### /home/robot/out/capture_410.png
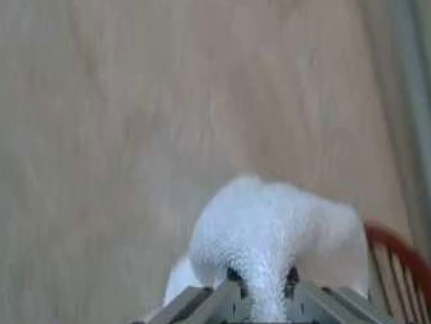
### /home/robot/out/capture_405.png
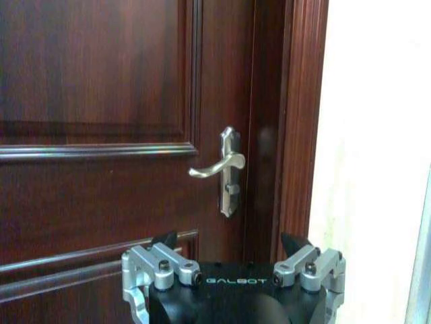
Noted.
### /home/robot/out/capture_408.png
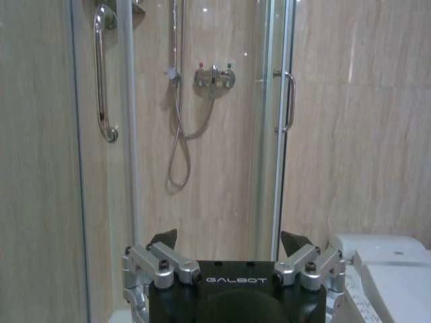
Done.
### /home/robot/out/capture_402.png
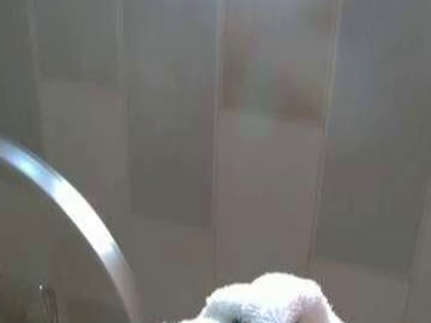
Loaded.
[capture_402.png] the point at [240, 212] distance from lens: 47.5in.
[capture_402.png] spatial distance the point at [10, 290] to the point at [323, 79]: 39.9in.
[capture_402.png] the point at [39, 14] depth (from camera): 50.4in.
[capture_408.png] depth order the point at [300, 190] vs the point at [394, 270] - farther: The point at [300, 190].
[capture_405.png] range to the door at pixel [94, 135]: 15.2in.
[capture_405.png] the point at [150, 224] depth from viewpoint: 17.7in.
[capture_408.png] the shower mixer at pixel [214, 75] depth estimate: 43.3in.
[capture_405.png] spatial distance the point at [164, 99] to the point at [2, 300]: 14.6in.
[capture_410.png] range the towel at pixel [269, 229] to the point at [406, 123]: 13.1in.
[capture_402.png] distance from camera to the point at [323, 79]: 41.1in.
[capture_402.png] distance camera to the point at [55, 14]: 49.8in.
